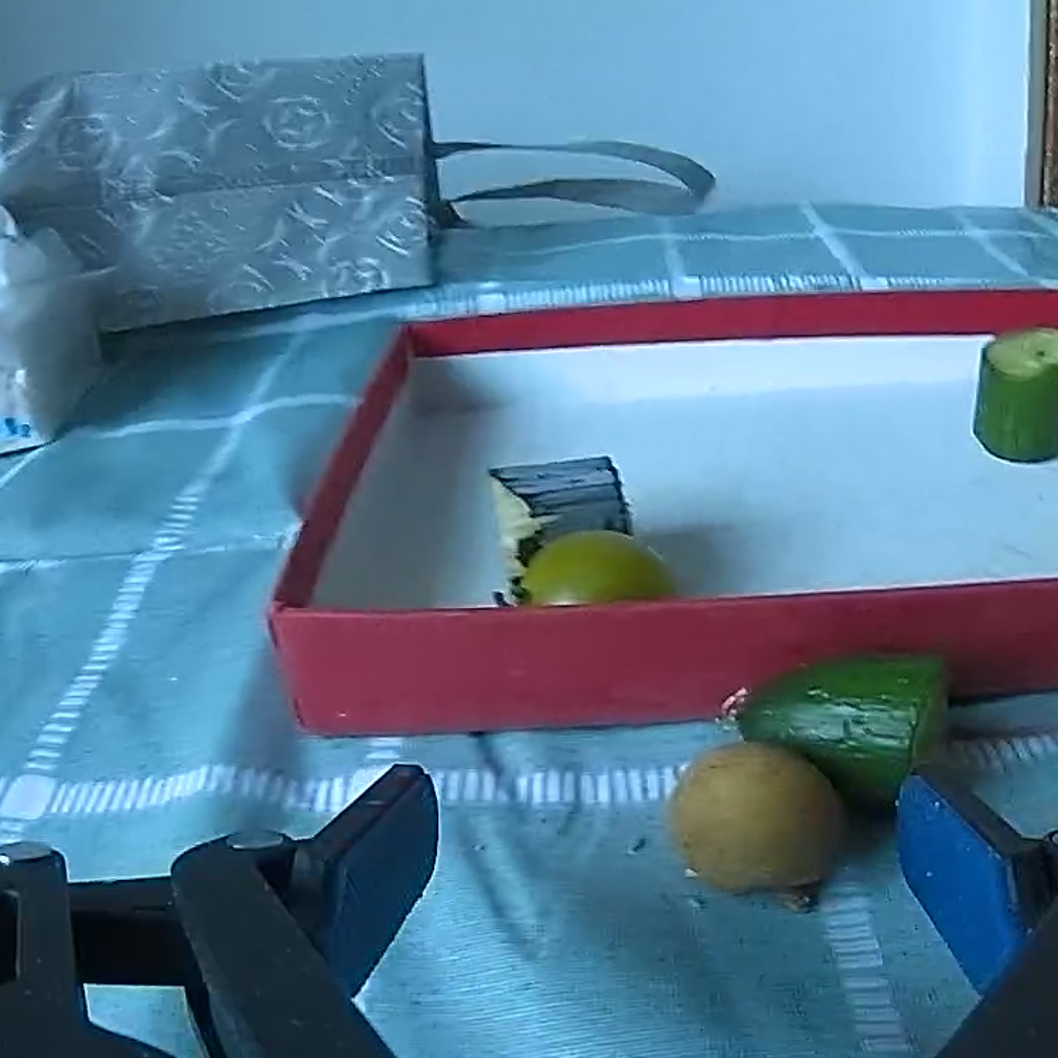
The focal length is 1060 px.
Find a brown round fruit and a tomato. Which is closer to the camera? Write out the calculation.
Brown round fruit: at (757, 815), depth ≈ 17.5 cm
Tomato: at (594, 569), depth ≈ 22.2 cm
Comparison: 17.5 < 22.2
Closer: brown round fruit
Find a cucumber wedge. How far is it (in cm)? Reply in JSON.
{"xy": [852, 720], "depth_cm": 19.2}
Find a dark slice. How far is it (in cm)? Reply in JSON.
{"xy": [562, 494], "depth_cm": 24.4}
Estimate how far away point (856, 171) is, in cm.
77.4
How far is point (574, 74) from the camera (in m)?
0.721
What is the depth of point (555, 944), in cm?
17.4
